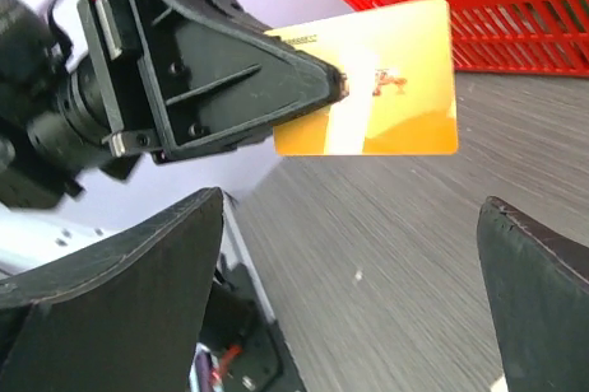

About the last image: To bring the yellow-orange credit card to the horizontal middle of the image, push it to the left.
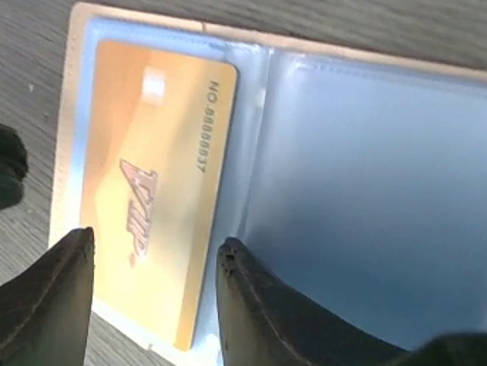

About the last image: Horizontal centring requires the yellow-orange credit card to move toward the right.
